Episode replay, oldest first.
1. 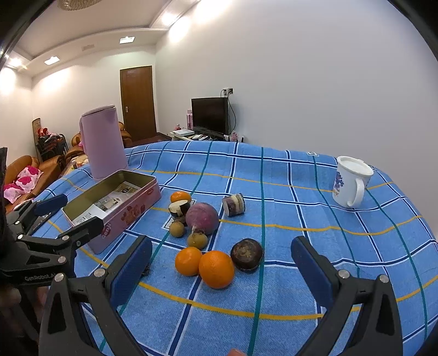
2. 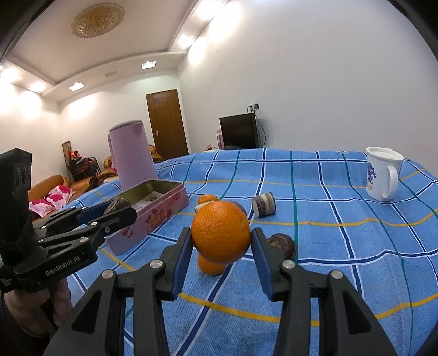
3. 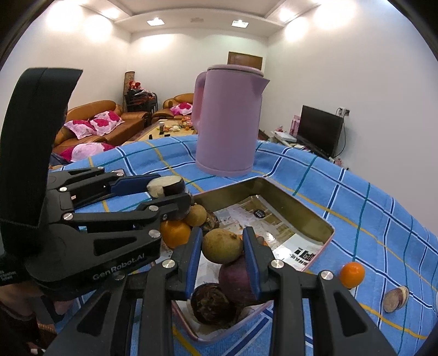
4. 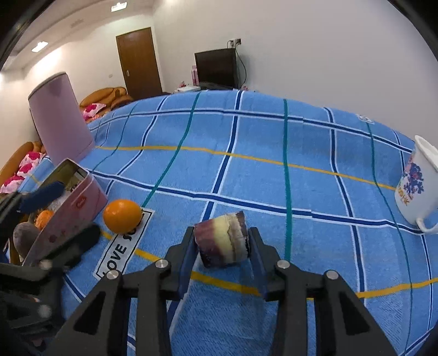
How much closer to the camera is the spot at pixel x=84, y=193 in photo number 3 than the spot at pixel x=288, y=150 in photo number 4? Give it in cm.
11.3
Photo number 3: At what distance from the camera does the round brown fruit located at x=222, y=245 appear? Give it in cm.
10.6
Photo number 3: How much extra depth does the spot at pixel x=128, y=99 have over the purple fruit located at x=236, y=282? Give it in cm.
301.7
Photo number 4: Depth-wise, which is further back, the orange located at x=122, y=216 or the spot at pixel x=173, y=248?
orange located at x=122, y=216
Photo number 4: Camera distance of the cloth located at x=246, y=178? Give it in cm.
19.2
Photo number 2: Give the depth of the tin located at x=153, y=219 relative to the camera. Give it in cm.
28.6
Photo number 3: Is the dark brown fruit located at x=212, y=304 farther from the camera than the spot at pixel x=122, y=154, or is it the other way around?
spot at pixel x=122, y=154
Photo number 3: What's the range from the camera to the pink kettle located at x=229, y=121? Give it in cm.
29.9
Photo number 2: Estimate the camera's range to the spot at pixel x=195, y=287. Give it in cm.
16.3
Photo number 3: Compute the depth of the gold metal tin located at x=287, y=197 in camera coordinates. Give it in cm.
23.4
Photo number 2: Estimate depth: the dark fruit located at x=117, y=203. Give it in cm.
15.0
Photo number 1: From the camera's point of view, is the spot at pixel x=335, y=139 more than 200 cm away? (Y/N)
N.
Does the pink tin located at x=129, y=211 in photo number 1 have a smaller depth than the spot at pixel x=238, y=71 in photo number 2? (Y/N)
Y.
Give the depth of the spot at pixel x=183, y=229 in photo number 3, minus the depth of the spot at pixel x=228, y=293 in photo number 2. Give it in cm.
2.8
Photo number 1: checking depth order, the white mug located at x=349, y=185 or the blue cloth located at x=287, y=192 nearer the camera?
white mug
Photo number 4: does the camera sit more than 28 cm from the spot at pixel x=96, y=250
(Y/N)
N.
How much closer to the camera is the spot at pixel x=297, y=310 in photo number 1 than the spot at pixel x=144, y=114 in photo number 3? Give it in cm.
276.3
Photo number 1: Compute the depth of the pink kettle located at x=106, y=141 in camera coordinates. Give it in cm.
39.8
